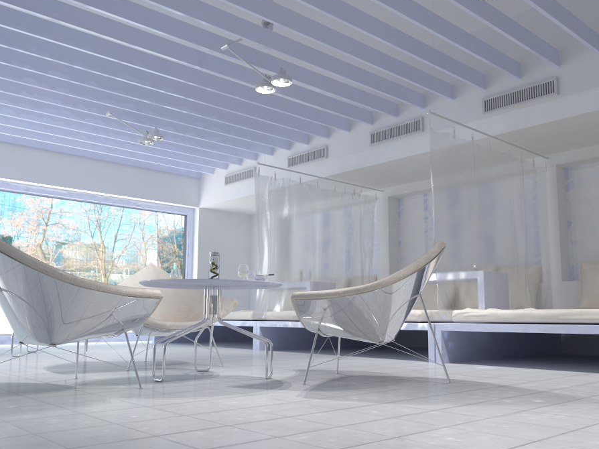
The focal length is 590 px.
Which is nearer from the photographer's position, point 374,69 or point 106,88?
point 106,88

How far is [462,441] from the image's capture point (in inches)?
64.2

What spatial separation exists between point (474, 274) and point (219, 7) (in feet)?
10.6

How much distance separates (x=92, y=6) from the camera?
4.16 m

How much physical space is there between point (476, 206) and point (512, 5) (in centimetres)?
183

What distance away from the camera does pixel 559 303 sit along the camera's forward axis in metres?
5.81

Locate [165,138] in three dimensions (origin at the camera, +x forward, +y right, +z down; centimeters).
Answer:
(723, -161, -104)

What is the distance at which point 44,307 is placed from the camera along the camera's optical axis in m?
2.63

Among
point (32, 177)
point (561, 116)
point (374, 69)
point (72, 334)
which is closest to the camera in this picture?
point (72, 334)

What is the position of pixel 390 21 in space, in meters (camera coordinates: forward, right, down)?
(5.57, 0.85, -1.89)

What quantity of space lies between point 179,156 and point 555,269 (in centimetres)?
496

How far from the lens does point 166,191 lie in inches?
346

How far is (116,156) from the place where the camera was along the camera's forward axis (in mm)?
8290

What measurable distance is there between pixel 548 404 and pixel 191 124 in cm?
519

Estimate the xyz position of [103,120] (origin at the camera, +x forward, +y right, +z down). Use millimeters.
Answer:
(6728, -2196, -1159)

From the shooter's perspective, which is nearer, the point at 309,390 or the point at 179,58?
the point at 309,390

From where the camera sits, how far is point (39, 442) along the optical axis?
1.61 metres

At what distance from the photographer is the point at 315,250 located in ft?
22.1

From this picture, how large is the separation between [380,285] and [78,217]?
25.8 ft

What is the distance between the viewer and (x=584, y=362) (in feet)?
15.1

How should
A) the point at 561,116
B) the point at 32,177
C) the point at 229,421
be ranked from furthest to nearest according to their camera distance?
1. the point at 32,177
2. the point at 561,116
3. the point at 229,421

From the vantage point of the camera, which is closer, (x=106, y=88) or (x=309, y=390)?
(x=309, y=390)

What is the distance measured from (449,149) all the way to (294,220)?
7.36 ft
